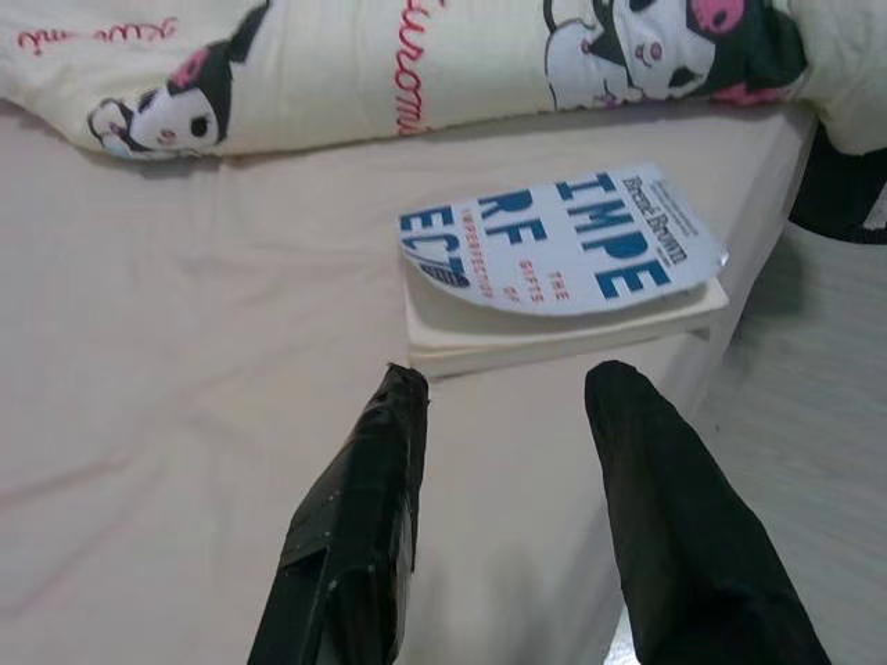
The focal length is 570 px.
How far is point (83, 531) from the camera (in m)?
0.35
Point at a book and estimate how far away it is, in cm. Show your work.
Pixel: (596, 262)
Endpoints: (407, 300), (712, 238)
Apparent span = √((712 - 407)² + (300 - 238)²) = 311 px
Real span ≈ 20.0 cm
Distance = focal length · real span / apparent span = 570 · 20.0 / 311 = 36.7 cm
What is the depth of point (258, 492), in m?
0.35
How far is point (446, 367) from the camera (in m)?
0.36
